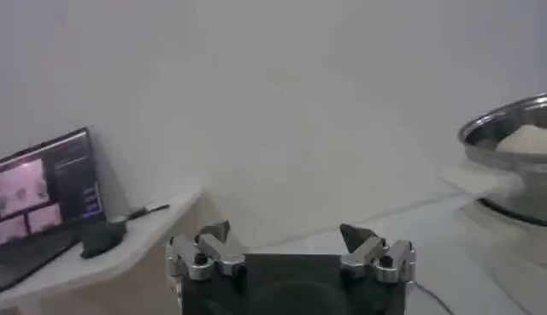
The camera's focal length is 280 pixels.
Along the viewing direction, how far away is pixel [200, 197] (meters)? I'd estimate 0.743m.
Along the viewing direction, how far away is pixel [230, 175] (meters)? I'd estimate 0.723m.
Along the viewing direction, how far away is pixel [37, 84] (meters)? I'd estimate 0.720m.
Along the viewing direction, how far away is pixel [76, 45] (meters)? I'd estimate 0.686m.
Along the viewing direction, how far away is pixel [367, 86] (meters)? I'd estimate 0.630m.
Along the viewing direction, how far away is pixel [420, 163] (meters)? I'd estimate 0.657m.
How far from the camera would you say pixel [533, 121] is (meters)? I'd say 0.406m.
